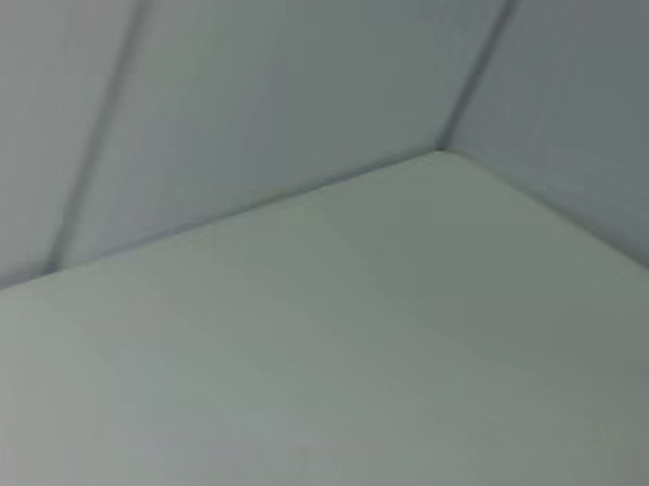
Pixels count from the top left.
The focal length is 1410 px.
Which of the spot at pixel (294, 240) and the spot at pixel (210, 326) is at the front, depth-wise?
The spot at pixel (210, 326).
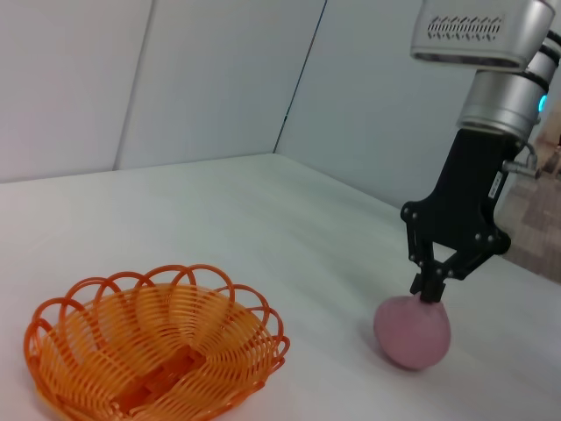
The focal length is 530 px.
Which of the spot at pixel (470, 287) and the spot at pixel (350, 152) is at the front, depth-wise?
The spot at pixel (470, 287).
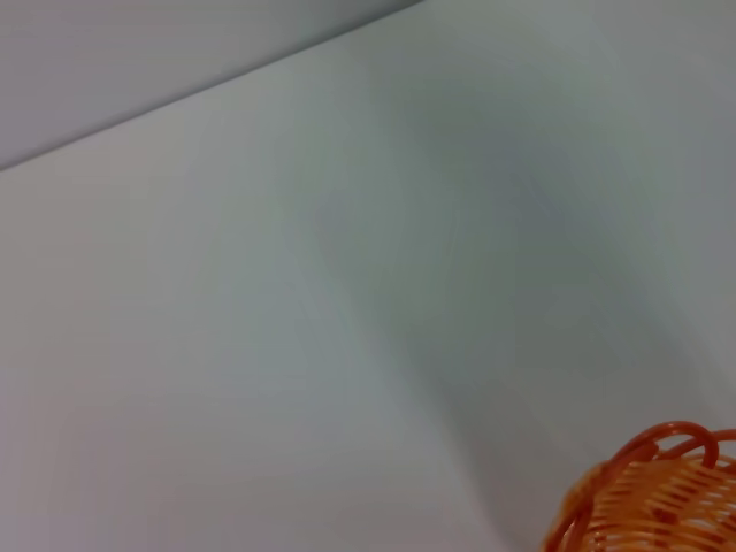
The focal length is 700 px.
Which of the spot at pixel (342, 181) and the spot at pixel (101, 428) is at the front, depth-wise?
The spot at pixel (101, 428).
